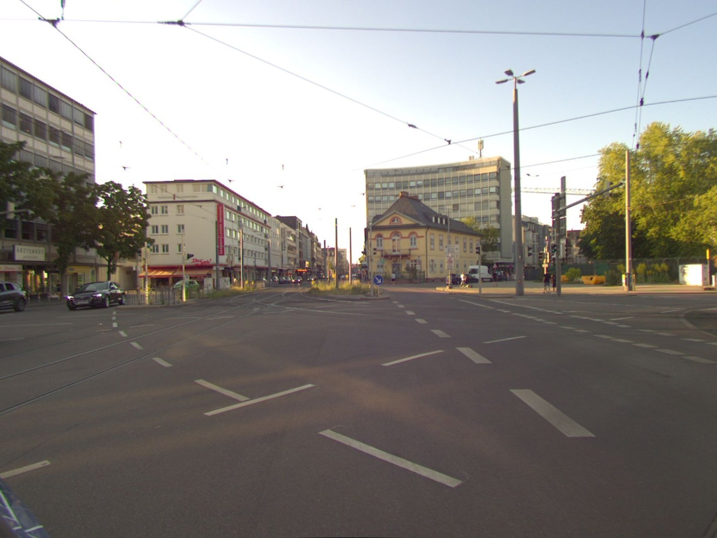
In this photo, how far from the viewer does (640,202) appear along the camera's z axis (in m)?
59.7

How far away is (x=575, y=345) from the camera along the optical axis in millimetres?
8308

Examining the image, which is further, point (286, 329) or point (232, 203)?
point (232, 203)

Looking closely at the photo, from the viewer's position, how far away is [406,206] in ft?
250

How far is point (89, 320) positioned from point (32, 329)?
325 cm

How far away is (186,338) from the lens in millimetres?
11157

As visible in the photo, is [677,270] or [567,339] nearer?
[567,339]

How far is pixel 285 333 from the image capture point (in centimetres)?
1125

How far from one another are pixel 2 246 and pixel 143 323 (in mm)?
30500

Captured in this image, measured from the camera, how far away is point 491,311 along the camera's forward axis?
16745 millimetres

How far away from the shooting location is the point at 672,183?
59143mm

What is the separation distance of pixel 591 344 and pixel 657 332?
2.81 meters

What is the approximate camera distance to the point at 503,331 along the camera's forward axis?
10.8m

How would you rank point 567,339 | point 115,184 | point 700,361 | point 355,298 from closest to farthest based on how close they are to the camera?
point 700,361
point 567,339
point 355,298
point 115,184

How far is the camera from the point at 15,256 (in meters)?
35.5

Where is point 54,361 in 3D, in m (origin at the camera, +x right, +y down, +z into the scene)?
(-5.67, 1.67, 8.25)

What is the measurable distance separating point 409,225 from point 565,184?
148 ft

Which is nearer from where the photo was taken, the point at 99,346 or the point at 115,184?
the point at 99,346

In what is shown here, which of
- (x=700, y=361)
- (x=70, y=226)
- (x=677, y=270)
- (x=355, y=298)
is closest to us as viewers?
(x=700, y=361)

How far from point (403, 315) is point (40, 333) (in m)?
11.3

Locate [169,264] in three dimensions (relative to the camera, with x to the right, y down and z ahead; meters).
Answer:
(-28.23, -0.68, 66.34)

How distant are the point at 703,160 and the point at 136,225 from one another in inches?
2913

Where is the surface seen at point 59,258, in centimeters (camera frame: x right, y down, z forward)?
(-2476, -80, 3664)
